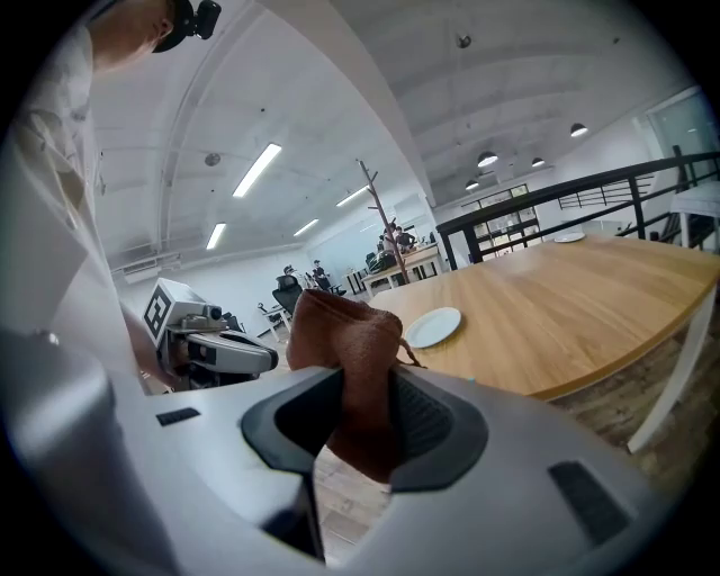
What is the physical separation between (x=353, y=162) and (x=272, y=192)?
2.202 meters

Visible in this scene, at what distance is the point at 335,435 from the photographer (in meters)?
0.086

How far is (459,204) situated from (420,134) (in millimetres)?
3732

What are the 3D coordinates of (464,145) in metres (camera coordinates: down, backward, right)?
(-3.813, -3.470, 2.711)

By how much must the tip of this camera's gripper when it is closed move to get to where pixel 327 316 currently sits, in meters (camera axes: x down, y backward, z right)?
(-0.031, -0.007, -0.019)

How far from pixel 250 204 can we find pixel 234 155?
1.679m

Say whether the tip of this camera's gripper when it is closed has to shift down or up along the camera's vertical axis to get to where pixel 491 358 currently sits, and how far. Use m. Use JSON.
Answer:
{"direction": "down", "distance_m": 0.069}

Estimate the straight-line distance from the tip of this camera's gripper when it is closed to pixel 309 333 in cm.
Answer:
3.8

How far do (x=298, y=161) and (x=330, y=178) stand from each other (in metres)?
1.162

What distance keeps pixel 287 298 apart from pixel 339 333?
189.1cm

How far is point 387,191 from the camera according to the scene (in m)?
5.414

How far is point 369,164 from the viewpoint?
3.982 meters

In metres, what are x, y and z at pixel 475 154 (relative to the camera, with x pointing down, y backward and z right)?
(-3.991, -3.888, 3.380)

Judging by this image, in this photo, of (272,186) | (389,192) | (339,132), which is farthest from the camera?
(389,192)

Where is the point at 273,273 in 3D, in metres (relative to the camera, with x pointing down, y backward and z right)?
(-0.373, -5.631, -3.277)

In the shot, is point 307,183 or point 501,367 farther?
point 307,183

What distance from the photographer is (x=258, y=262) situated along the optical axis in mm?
5336

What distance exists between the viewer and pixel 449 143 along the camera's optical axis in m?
3.375

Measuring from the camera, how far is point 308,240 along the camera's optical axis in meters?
6.287

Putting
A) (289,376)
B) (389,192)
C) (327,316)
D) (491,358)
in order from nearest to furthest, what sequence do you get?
1. (289,376)
2. (327,316)
3. (491,358)
4. (389,192)

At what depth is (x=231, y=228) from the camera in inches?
165.61

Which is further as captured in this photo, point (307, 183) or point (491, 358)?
point (307, 183)

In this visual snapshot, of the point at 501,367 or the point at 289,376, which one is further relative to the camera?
the point at 501,367

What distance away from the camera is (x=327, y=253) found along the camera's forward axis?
6072 mm

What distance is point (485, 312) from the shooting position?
0.359 meters

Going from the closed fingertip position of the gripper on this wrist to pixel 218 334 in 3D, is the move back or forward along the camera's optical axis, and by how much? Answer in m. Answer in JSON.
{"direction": "forward", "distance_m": 0.061}

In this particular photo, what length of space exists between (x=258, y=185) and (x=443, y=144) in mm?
4711
